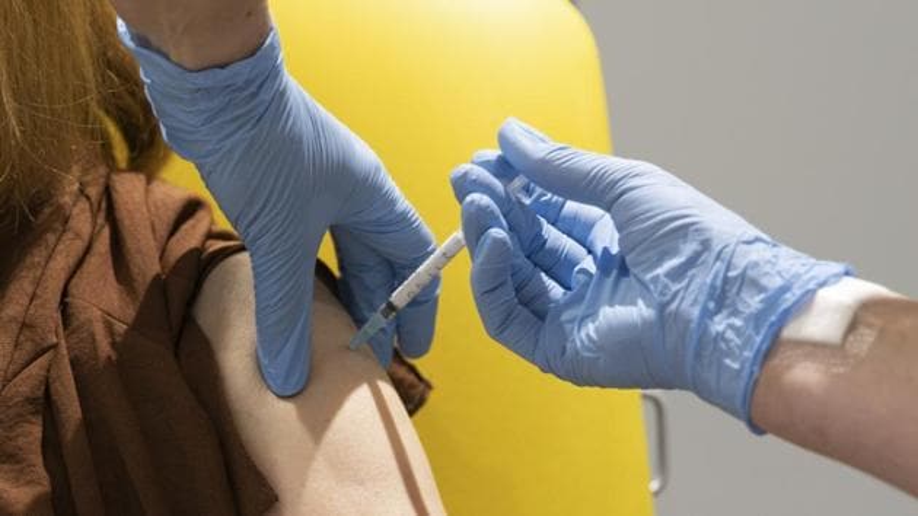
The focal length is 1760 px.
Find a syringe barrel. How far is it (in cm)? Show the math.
Position in the image: (427, 270)
Endpoints: (394, 303), (462, 236)
Size in the image = √((462 - 394)² + (303 - 236)²) = 95 px
Physical size ≈ 5.1 cm
Depth = focal length × physical size / size in the image = 1760 × 5.1 / 95 = 94.5 cm
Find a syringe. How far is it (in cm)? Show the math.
Position in the image: (420, 279)
Endpoints: (350, 347), (525, 178)
Size in the image = √((525 - 350)² + (347 - 178)²) = 243 px
Physical size ≈ 13.0 cm
Depth = focal length × physical size / size in the image = 1760 × 13.0 / 243 = 94.2 cm
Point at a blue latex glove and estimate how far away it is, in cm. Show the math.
Position in the image: (624, 271)
Endpoints: (455, 190), (775, 333)
Size in the image = √((775 - 455)² + (333 - 190)²) = 350 px
Physical size ≈ 17.3 cm
Depth = focal length × physical size / size in the image = 1760 × 17.3 / 350 = 87.0 cm
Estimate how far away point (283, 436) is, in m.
0.94
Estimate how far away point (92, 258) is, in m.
0.95
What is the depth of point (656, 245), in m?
0.86
